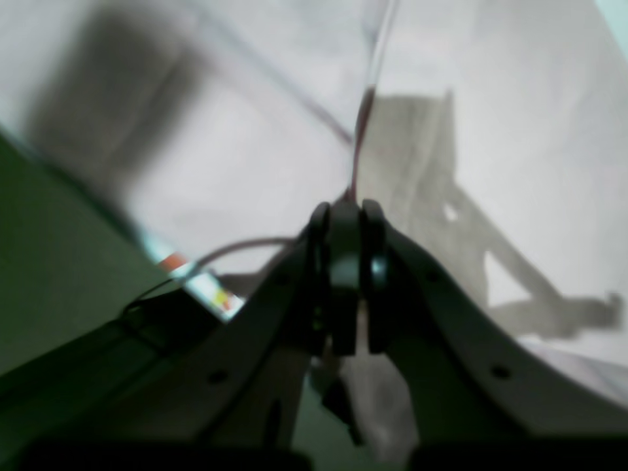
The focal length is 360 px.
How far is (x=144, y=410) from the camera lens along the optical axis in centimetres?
5.3

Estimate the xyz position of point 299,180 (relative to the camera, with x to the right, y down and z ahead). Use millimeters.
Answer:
(-7, -31, 202)

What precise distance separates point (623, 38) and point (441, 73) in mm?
104

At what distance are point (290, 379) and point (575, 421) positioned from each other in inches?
2.10

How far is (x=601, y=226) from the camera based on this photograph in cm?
18.6

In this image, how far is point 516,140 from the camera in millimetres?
186

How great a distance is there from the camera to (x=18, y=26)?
0.195 meters

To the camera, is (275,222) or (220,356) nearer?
(220,356)

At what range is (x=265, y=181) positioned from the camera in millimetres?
204

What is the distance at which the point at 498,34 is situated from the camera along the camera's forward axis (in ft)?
0.597

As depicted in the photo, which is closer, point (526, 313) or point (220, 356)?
point (220, 356)

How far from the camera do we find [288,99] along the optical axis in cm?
19.8

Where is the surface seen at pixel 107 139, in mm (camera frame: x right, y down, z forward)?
(-107, -51, 201)

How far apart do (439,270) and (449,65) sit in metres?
0.151

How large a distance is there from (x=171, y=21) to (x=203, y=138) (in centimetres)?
5.9

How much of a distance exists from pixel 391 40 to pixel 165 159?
0.137 m

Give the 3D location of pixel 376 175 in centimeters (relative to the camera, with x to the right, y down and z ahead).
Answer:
(3.5, -3.3, 19.5)

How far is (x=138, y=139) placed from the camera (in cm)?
20.1

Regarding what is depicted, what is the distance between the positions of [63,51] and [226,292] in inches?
5.81

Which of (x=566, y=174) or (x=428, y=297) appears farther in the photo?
(x=566, y=174)

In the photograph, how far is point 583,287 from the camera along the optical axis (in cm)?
18.9
